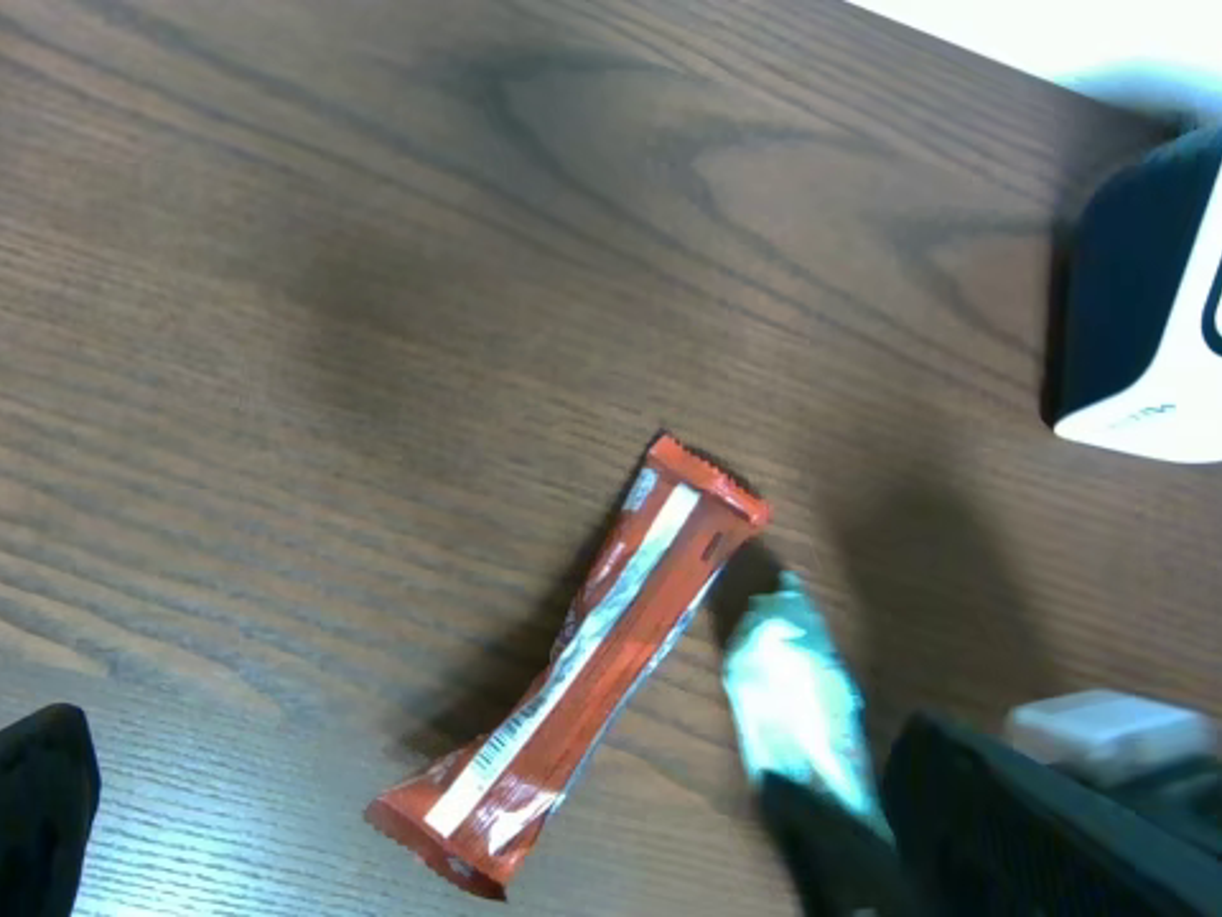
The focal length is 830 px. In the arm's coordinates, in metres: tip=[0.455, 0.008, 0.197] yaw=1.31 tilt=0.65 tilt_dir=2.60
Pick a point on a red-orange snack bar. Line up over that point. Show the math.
Red-orange snack bar: pixel (464, 813)
Spot straight below the gripper: (364, 649)
Offset right in the picture ≈ 0.029 m
Offset up in the picture ≈ -0.048 m
Picture right, in the arm's axes = (cos(yaw), sin(yaw)) = (cos(1.31), sin(1.31)) = (0.258, 0.966)
Picture up, in the arm's axes = (-sin(yaw), cos(yaw)) = (-0.966, 0.258)
Move = offset right × picture right + offset up × picture up = 0.029 × (0.258, 0.966) + (-0.048) × (-0.966, 0.258) = (0.054, 0.016) m
Target = tip + move = (0.455, 0.008) + (0.054, 0.016) = (0.509, 0.024) m
Distance to move = √(0.054² + 0.016²) = 0.056 m
Lined up before the move (within 0.02 m)? 0.056 ≥ 0.02, so no
